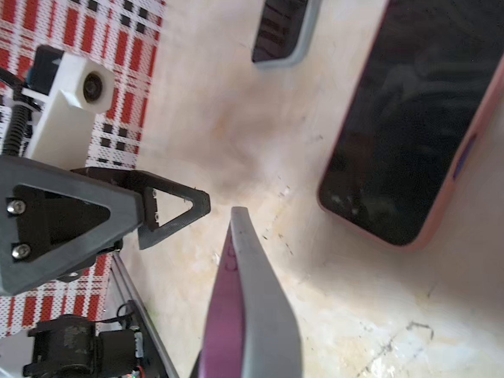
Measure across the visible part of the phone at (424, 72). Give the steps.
Real span ≈ 7.5 cm
Endpoints: (371, 46), (495, 107)
Apparent span = √((495 - 371)² + (107 - 46)²) = 138 px
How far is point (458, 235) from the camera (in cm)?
13.8
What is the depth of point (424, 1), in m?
0.154
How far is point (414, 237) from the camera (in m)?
0.145
